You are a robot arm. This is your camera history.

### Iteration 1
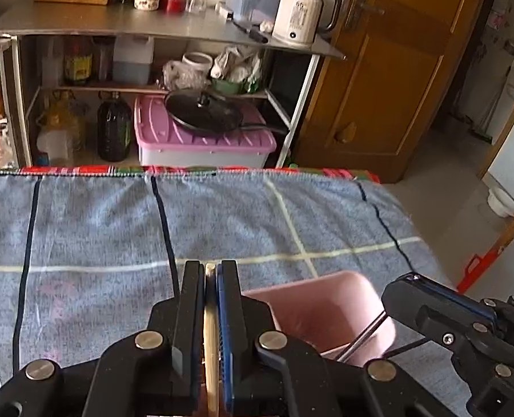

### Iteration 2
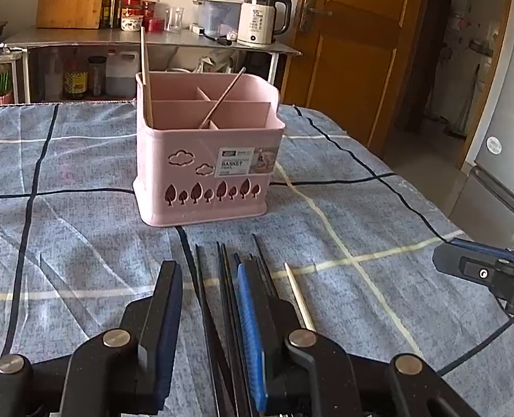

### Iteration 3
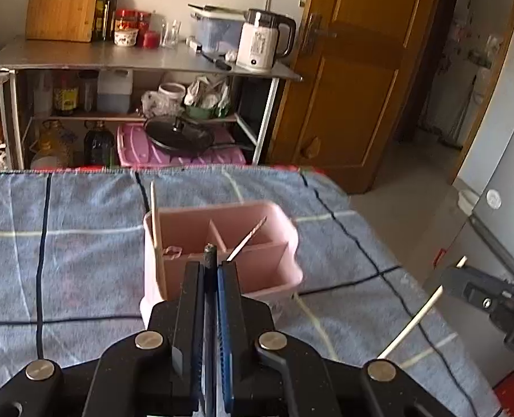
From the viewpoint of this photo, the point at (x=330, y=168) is 76.7 inches away.
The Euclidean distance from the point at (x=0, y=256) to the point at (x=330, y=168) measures 69.5 inches.
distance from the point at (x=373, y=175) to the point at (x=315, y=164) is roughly 20.1 inches
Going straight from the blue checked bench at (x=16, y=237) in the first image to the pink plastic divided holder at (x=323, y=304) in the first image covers 13.2 inches.
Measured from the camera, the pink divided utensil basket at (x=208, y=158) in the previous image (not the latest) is 13.6 inches away.
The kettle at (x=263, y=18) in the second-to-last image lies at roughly 49.5 inches from the camera.
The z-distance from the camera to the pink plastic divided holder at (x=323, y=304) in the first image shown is 10.2 inches.
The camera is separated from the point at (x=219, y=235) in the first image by 17.0 inches.
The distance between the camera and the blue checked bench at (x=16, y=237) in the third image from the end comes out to 13.2 inches.
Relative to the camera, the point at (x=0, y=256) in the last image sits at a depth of 15.1 inches.
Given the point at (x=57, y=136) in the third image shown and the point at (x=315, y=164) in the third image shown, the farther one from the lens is the point at (x=315, y=164) in the third image shown.
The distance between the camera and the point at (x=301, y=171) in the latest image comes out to 29.6 inches.
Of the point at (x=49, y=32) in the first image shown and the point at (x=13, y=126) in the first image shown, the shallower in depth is the point at (x=49, y=32) in the first image shown.
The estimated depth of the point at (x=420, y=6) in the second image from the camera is 62.7 inches.
